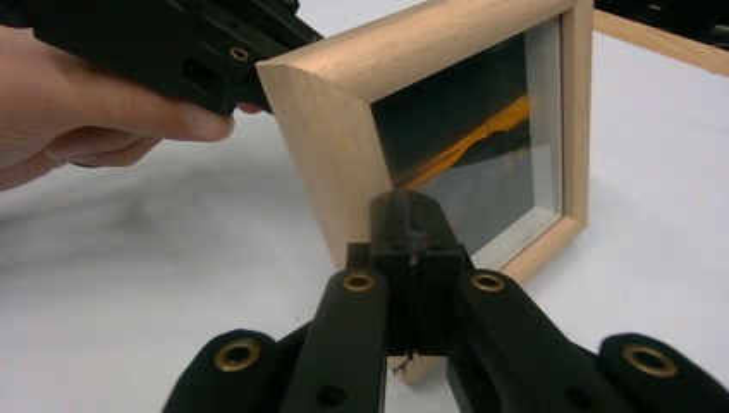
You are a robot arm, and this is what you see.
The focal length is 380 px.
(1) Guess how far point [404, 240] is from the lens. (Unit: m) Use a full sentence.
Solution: The depth of point [404, 240] is 0.080 metres.
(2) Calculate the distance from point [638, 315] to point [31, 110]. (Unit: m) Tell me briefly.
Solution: Straight-line distance, point [638, 315] to point [31, 110]: 0.246 metres.
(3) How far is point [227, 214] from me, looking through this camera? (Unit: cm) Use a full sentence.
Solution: From the lens, point [227, 214] is about 21.2 centimetres away.
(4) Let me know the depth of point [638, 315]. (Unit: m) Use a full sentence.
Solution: The range from the camera to point [638, 315] is 0.166 metres.
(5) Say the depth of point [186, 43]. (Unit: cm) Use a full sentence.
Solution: The distance between the lens and point [186, 43] is 10.3 centimetres.
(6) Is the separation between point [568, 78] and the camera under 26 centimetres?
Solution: yes
